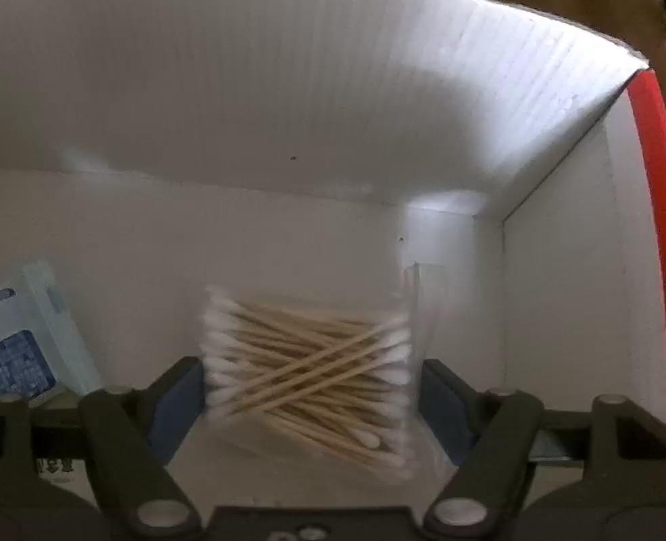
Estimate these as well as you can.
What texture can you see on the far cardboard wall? Faint parallel ridges
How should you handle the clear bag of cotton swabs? Squeeze it gently so the thin sticks don't snap and the plastic doesn't tear.
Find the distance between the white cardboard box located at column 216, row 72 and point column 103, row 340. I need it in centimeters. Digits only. 11
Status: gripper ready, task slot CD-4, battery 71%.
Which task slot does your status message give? The task slot is CD-4.
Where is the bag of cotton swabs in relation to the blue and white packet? The bag of cotton swabs is to the right of the blue and white packet.
